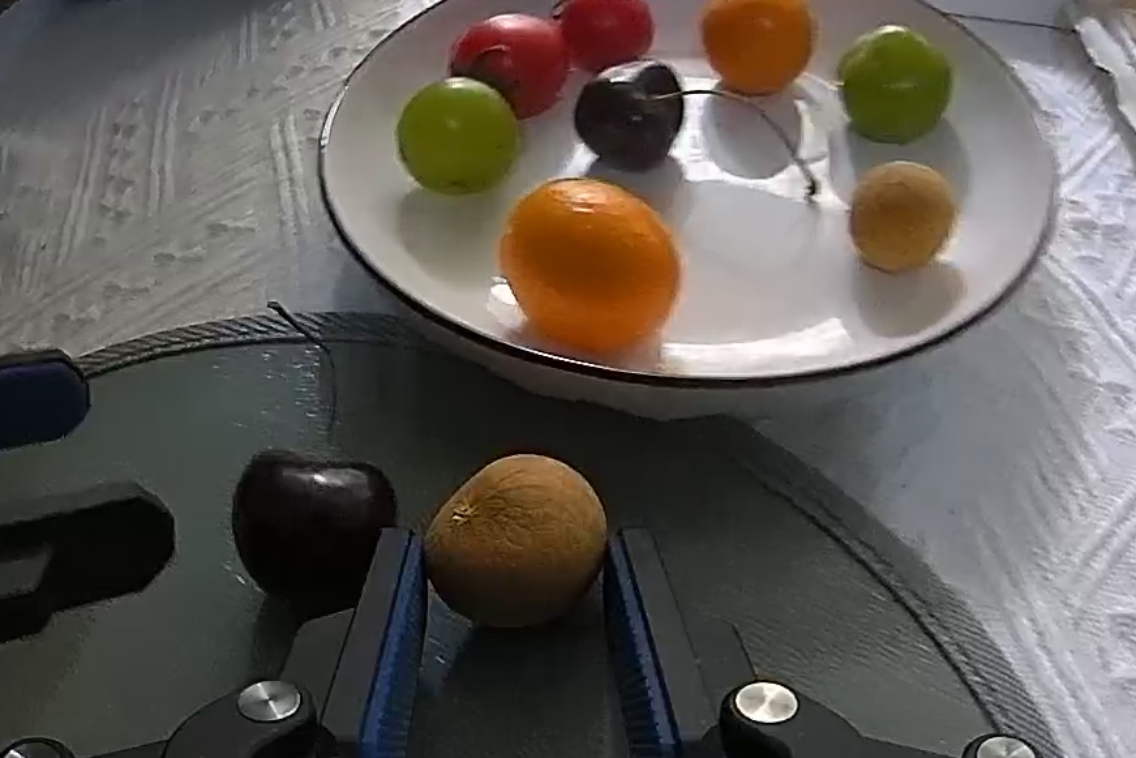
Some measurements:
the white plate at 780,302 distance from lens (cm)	17
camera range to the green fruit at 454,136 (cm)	19
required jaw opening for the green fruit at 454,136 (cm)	3
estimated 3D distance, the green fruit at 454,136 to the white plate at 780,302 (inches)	3
